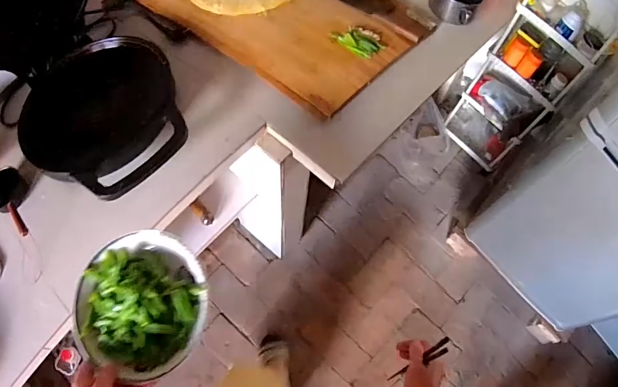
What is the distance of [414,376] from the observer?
523mm

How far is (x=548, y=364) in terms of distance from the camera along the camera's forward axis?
4.378ft

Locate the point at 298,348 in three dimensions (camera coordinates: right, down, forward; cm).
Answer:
(-3.3, 51.2, 129.5)

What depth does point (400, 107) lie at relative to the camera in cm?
84.6

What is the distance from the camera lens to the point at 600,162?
100.2 centimetres

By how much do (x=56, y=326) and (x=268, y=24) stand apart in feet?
2.48

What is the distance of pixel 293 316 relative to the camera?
4.356 feet

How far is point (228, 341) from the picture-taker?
1.28 meters

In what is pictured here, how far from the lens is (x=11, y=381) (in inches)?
21.84

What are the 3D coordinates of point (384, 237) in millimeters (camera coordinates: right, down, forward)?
(274, 154, 1470)

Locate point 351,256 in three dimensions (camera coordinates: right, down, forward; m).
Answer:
(0.152, 0.219, 1.434)

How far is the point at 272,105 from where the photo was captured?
31.77 inches

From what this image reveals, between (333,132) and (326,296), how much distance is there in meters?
0.74

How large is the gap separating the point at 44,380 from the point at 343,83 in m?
1.47

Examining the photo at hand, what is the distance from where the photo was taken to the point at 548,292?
1.20 metres
